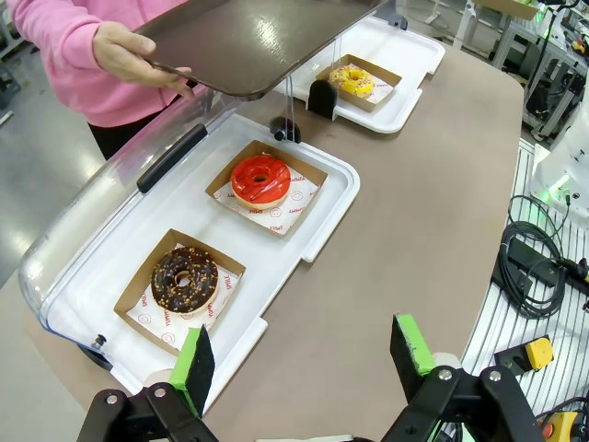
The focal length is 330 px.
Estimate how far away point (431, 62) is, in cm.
72.5
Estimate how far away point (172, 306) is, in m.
0.396
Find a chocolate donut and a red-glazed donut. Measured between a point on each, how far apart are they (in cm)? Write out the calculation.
Chocolate donut: at (185, 276), depth ~ 41.9 cm
Red-glazed donut: at (260, 179), depth ~ 50.3 cm
Offset across the image ~ 16.6 cm
Depth offset = 50.3 - 41.9 = 8.4 cm
Straight-line distance = sqrt(offset across the image**2 + depth offset**2) = sqrt(16.6**2 + 8.4**2) = 18.6 cm
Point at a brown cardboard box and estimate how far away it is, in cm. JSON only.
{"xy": [140, 283], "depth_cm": 41.7}
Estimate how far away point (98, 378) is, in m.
0.369
